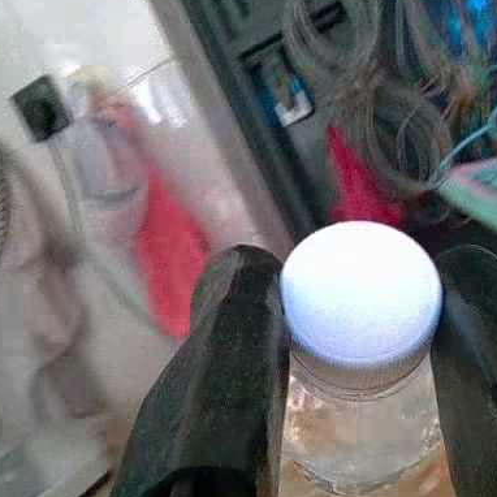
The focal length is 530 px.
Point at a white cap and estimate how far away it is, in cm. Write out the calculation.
Location: (359, 284)
Endpoints: (340, 224), (388, 384)
Apparent size = sqrt((388 - 340)^2 + (384 - 224)^2) = 167 px
Physical size ≈ 2.9 cm
Depth = focal length * physical size / apparent size = 530 * 2.9 / 167 = 9.2 cm
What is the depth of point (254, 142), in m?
0.839
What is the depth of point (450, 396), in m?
0.084
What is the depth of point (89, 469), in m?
0.578
